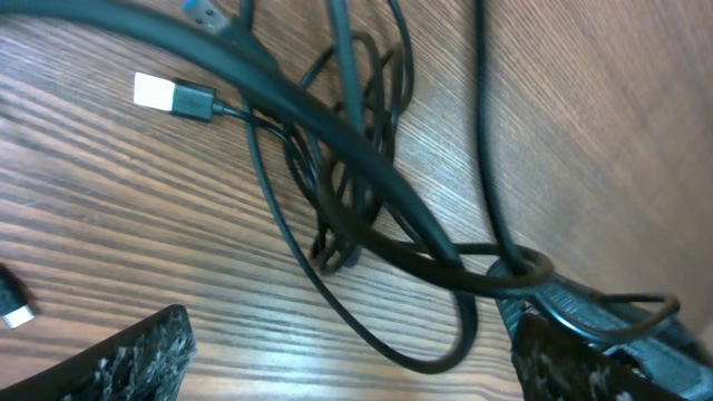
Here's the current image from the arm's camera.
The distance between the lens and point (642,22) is 25.6 centimetres.
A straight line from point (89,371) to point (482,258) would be 25.9 centimetres long.
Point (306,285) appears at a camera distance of 21.5 centimetres.
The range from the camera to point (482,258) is 27.7 centimetres.
